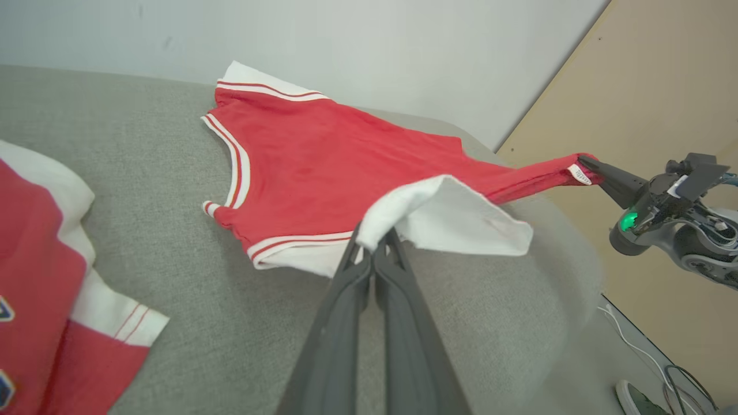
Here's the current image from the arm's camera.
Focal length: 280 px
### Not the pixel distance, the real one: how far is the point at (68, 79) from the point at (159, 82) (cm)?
~7.9 centimetres

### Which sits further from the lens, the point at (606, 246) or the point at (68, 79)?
the point at (606, 246)

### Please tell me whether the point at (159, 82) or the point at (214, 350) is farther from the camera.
the point at (159, 82)

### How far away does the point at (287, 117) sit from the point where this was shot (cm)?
~33.7 centimetres

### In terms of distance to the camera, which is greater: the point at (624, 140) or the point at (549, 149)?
the point at (549, 149)

